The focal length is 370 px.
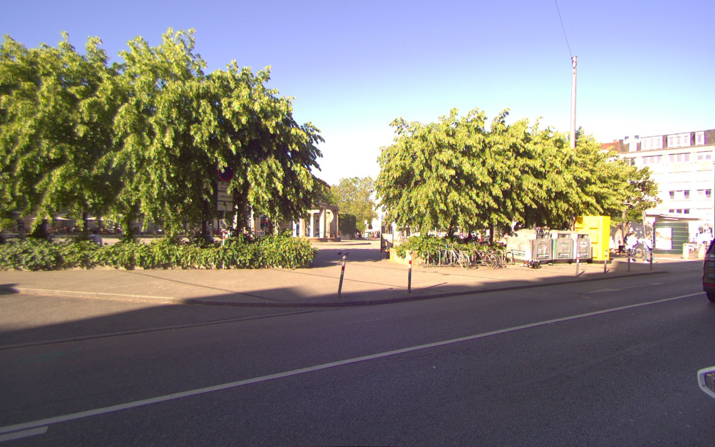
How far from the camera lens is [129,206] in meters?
12.6

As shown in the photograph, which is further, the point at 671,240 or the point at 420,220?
the point at 671,240

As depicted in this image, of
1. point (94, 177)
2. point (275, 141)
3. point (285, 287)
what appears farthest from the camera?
point (275, 141)

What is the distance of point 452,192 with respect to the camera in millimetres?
15050

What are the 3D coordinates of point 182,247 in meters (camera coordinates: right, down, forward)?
(-6.38, 0.72, 13.16)

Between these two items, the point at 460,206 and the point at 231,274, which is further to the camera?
the point at 460,206

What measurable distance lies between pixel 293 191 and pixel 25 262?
891 cm

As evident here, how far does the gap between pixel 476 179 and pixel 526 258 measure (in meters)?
4.32

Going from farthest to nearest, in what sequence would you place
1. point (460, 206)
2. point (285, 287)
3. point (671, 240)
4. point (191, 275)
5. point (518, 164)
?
point (671, 240) → point (518, 164) → point (460, 206) → point (191, 275) → point (285, 287)

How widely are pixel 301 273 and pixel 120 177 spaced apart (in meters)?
6.64

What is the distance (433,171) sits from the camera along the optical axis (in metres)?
15.5

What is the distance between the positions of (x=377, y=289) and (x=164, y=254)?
805cm

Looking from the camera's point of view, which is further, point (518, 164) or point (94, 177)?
point (518, 164)

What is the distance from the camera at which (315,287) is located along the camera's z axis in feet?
31.7

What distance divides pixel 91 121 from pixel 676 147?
276 feet

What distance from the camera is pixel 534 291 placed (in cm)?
979

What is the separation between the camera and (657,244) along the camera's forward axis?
3129 centimetres

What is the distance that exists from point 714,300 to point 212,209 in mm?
14642

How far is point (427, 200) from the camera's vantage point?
17.6 metres

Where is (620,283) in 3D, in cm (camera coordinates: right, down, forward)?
(812, 172, 1141)

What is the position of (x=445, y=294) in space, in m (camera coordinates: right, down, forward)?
(2.21, 1.69, 9.53)

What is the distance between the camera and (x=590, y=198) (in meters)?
19.4

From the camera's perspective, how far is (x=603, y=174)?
22.3m
